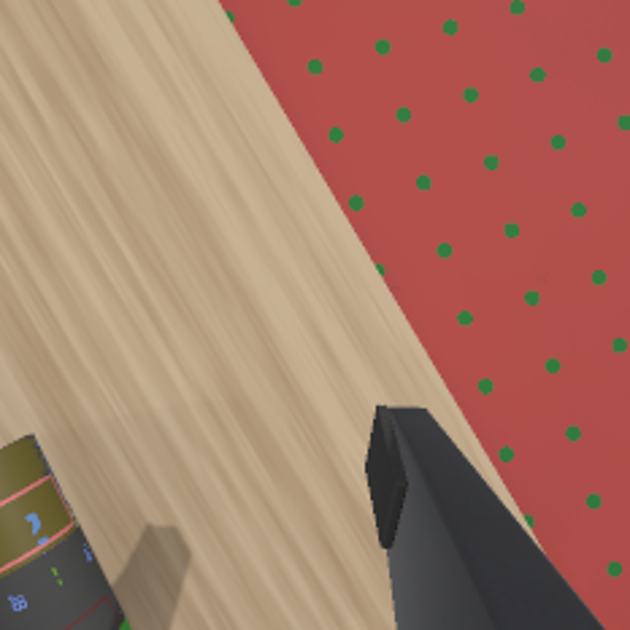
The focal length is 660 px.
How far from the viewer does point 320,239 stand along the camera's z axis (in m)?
0.19

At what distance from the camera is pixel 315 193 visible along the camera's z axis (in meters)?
0.20

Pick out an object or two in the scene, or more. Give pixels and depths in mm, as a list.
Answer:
- battery [25,571]: 150 mm

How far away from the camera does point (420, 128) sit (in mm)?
201

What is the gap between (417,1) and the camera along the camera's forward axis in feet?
0.66

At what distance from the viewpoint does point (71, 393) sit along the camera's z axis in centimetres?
18.3

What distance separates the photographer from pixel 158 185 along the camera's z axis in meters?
0.19
